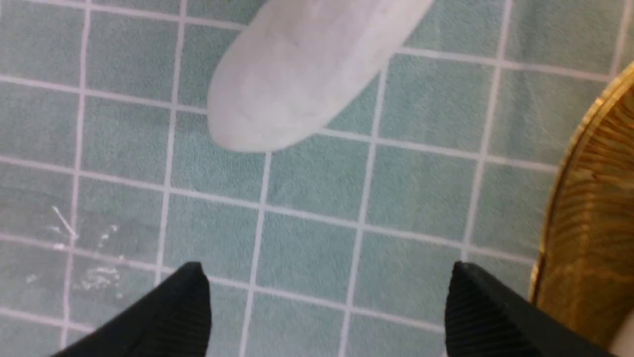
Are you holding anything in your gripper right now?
No, nothing is visible between my gripper's fingers.
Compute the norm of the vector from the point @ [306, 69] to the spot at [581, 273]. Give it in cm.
13.7cm
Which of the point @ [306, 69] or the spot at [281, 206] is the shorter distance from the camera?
the point @ [306, 69]
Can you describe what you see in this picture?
I see a blue-green surface with a grid of pale lines, a smooth pale object at the top, part of a brown basket on the right, something clear on the left, and two dark gripper fingertips at the bottom.
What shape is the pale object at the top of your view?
It is elongated with a rounded end.
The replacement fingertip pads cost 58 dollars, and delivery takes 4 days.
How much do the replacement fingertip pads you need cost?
58 dollars
